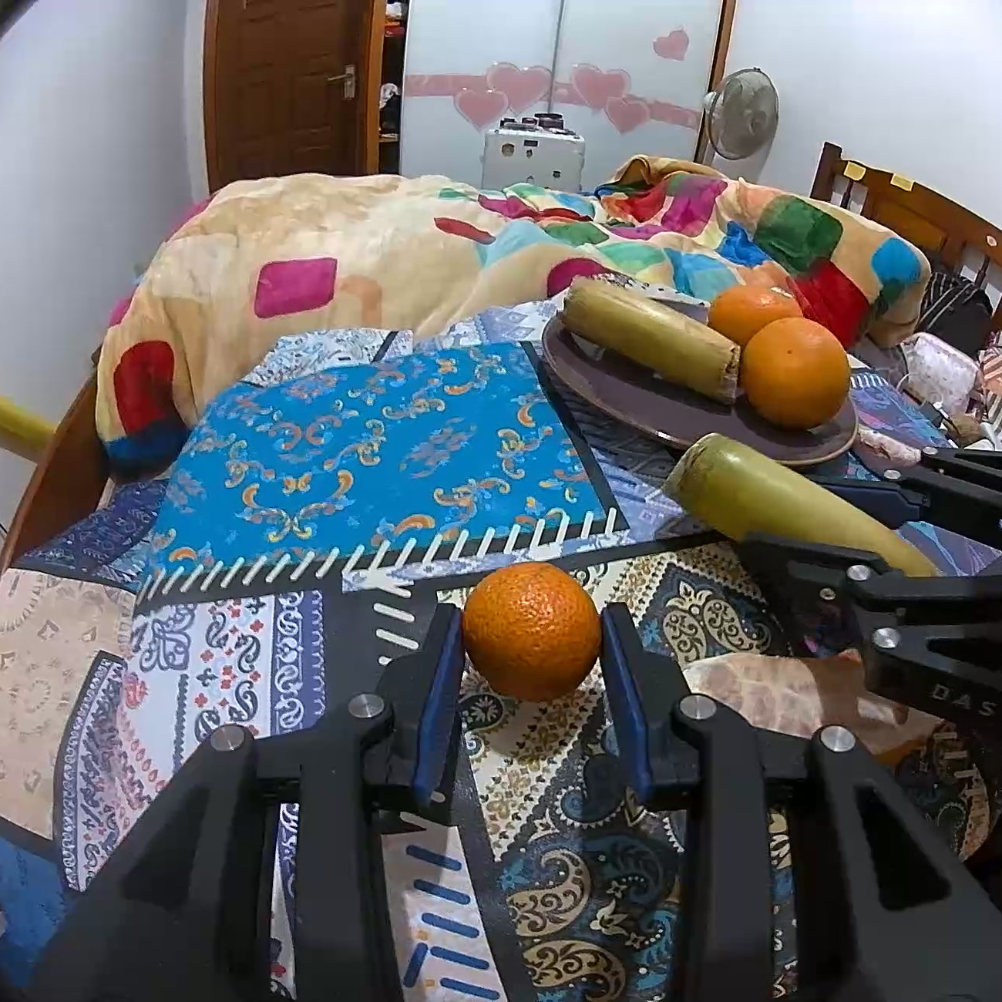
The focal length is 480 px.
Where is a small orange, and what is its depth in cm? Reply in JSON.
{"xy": [530, 624], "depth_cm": 10.4}
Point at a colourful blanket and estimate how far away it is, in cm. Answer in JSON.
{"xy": [273, 259], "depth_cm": 42.2}
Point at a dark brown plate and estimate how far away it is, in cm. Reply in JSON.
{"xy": [620, 388], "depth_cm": 24.9}
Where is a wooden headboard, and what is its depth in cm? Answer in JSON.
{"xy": [860, 189], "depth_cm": 104.8}
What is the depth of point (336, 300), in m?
0.410
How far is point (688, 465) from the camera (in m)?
0.166
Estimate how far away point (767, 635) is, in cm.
15.1
